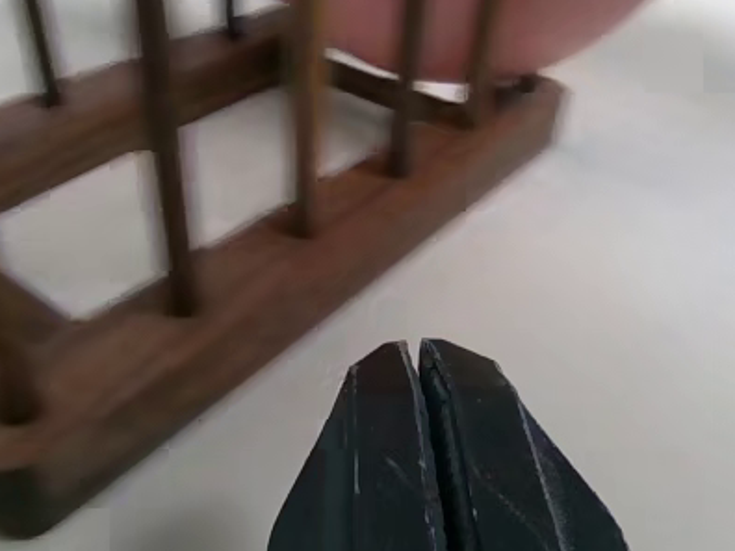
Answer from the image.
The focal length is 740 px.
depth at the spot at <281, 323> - 6.6 inches
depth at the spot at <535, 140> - 9.8 inches
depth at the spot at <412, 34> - 6.9 inches
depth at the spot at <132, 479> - 5.7 inches
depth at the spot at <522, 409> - 3.1 inches
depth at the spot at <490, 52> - 8.2 inches
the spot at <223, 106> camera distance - 10.3 inches
